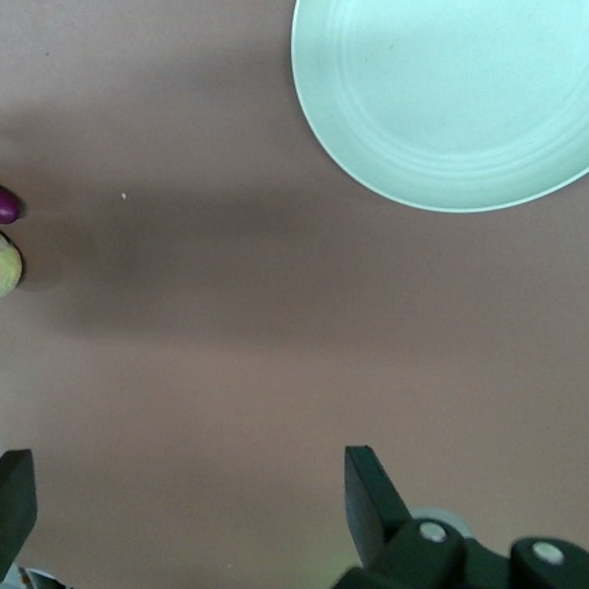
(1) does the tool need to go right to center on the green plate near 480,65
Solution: yes
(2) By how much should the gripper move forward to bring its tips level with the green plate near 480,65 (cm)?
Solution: 19.6
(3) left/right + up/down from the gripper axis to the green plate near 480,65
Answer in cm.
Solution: 18.0 to the right; 16.8 up
